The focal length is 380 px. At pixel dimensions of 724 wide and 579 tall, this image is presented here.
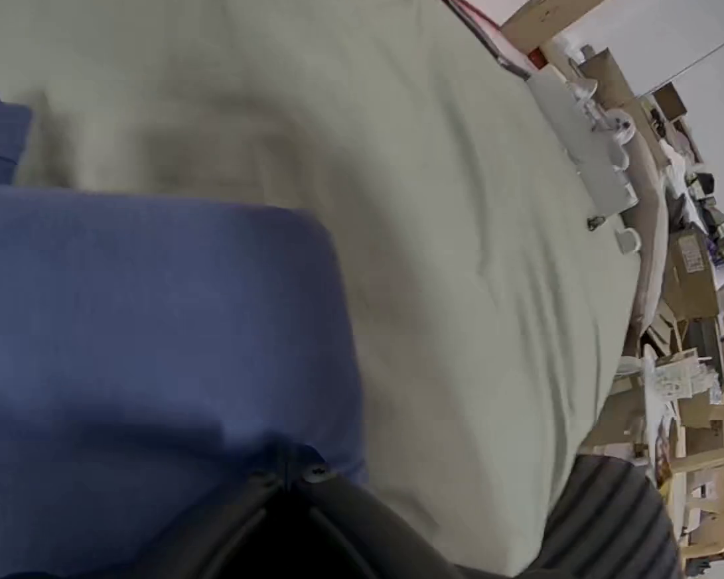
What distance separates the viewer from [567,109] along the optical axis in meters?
0.562

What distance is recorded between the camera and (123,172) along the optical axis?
0.350 feet

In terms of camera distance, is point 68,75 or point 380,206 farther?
point 380,206

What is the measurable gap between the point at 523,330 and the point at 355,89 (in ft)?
0.604

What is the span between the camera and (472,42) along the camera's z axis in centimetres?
46.0

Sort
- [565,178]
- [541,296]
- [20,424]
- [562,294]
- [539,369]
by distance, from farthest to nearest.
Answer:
[565,178]
[562,294]
[541,296]
[539,369]
[20,424]

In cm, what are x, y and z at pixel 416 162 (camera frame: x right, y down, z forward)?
(3.4, -7.5, 21.7)

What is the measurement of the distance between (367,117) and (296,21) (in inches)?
3.26

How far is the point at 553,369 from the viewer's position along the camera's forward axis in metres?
0.254

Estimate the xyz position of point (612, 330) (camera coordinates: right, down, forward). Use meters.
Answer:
(0.305, 0.047, 0.397)

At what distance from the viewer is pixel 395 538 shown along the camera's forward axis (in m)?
0.063

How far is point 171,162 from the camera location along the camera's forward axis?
0.119 metres

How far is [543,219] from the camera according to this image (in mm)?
334

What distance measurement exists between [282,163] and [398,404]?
113 millimetres

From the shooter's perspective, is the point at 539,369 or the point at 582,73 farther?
the point at 582,73

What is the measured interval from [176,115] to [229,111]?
25 millimetres

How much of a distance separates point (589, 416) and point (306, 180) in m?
0.299

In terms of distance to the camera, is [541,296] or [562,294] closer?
[541,296]

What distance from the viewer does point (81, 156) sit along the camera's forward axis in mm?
98

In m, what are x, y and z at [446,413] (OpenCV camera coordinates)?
(0.041, 0.057, 0.170)

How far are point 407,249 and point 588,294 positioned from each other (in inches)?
11.22

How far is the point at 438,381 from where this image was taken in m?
0.172

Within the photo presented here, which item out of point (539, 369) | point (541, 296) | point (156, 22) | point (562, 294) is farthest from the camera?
point (562, 294)
